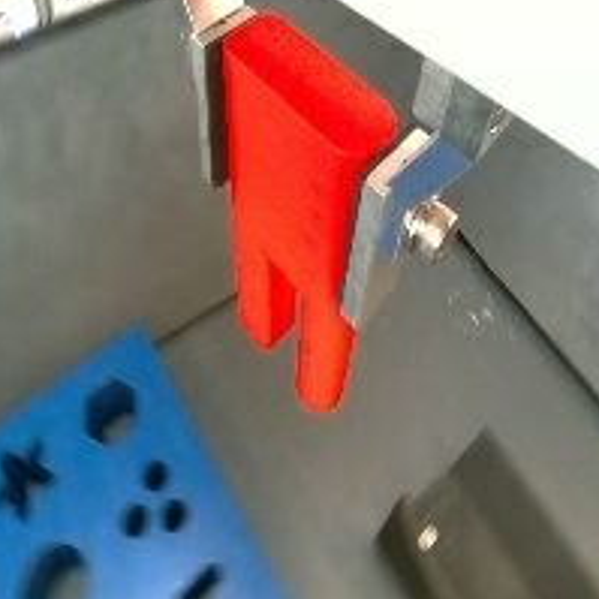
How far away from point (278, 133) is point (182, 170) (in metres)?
0.309

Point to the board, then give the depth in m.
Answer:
(64, 534), 0.301 m

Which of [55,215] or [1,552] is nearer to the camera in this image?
[1,552]

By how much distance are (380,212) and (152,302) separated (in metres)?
0.343

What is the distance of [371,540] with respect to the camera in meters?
0.367

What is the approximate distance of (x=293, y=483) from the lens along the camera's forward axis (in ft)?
1.252

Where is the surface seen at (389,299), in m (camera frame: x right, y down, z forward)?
(0.088, 0.000, 0.471)

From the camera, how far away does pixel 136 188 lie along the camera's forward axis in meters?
0.399

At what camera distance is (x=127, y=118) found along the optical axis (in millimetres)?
391

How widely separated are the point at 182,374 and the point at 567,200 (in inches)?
14.72

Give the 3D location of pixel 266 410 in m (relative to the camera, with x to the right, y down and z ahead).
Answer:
(-0.029, 0.073, 0.408)

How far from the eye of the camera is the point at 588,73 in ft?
0.220

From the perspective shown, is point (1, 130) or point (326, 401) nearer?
point (326, 401)

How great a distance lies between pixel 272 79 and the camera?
0.124m

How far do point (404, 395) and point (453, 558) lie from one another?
10.8 cm

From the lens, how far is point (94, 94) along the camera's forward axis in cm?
37.7

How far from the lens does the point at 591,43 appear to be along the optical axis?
0.066 metres

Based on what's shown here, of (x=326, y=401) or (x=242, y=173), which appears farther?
(x=326, y=401)
